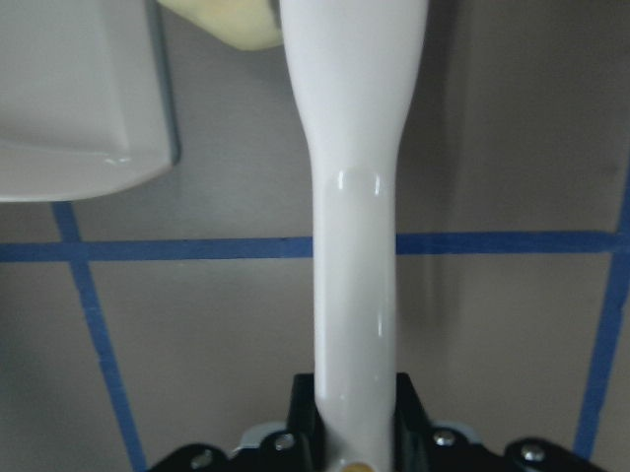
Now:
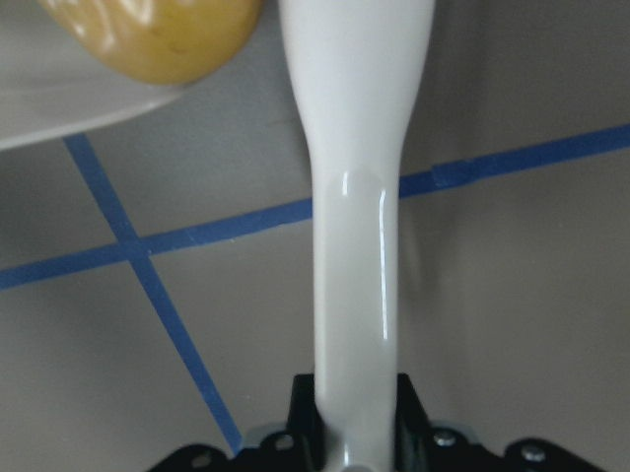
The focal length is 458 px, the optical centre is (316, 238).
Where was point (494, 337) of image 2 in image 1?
out of view
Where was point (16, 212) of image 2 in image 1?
out of view
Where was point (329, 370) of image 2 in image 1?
moved
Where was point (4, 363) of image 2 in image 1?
out of view
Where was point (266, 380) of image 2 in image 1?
out of view
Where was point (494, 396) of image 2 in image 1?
out of view
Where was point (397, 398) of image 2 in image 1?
on the gripper
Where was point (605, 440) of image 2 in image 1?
out of view
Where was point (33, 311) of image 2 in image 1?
out of view
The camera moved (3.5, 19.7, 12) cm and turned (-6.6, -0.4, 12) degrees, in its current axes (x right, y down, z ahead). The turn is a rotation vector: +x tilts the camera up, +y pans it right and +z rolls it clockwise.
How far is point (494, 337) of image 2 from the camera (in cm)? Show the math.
Same point in image 1: out of view, so can't triangulate
Depth by eye: about 23.3 cm
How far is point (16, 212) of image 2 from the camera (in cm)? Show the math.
Same point in image 1: out of view, so can't triangulate
Depth by eye: about 19.9 cm
